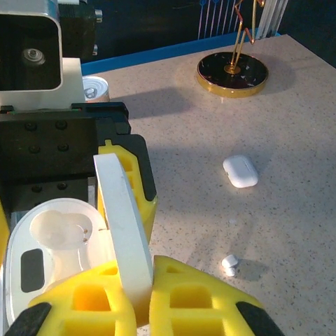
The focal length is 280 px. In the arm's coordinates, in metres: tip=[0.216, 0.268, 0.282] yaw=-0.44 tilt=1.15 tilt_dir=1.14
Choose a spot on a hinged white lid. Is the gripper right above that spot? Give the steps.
Hinged white lid: at (119, 210)
Spot straight below the gripper: (142, 272)
Error right in the image ~ -0.006 m
Error up in the image ~ 0.010 m
Image right, in the arm's axes = (cos(yaw), sin(yaw)) = (cos(-0.44), sin(-0.44)) = (0.905, -0.426)
Image up, in the arm's axes = (-sin(yaw), cos(yaw)) = (0.426, 0.905)
Move = error right * image right + error up * image up = -0.006 * (0.905, -0.426) + 0.010 * (0.426, 0.905) = (-0.001, 0.012) m
Target = tip + move = (0.216, 0.268) + (-0.001, 0.012) = (0.215, 0.280) m
Distance to move = sqrt((-0.001)**2 + 0.012**2) = 0.012 m
Lined up (within 0.02 m)? 0.012 < 0.02, so yes
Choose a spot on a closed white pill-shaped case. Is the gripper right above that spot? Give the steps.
Closed white pill-shaped case: at (240, 171)
Spot straight below the gripper: (142, 272)
Error right in the image ~ 0.153 m
Error up in the image ~ 0.243 m
Image right, in the arm's axes = (cos(yaw), sin(yaw)) = (cos(-0.44), sin(-0.44)) = (0.905, -0.426)
Image up, in the arm's axes = (-sin(yaw), cos(yaw)) = (0.426, 0.905)
Move = error right * image right + error up * image up = 0.153 * (0.905, -0.426) + 0.243 * (0.426, 0.905) = (0.242, 0.155) m
Target = tip + move = (0.216, 0.268) + (0.242, 0.155) = (0.458, 0.423) m
Distance to move = sqrt(0.242**2 + 0.155**2) = 0.287 m
Lined up (within 0.02 m)? 0.287 >= 0.02, so no
